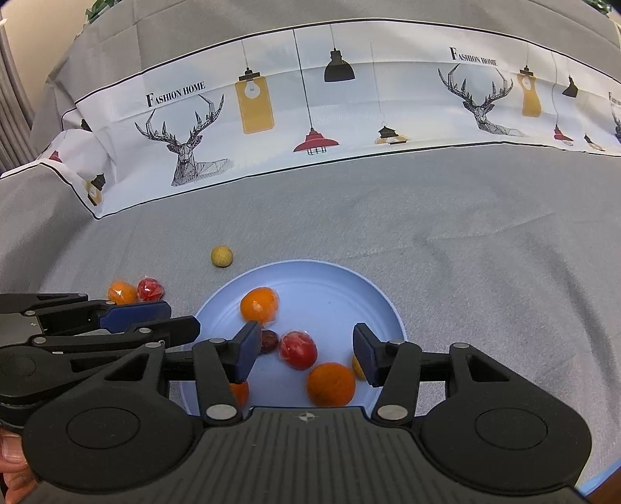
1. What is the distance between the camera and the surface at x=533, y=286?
25 cm
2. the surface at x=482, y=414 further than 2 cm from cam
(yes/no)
Yes
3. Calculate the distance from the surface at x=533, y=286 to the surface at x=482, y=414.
29 cm
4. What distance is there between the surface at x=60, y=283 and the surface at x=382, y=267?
51 cm
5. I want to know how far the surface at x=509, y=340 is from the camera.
22 cm
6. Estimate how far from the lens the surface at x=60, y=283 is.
36 cm
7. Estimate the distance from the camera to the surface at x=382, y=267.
31 cm
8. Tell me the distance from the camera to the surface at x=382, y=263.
31 cm
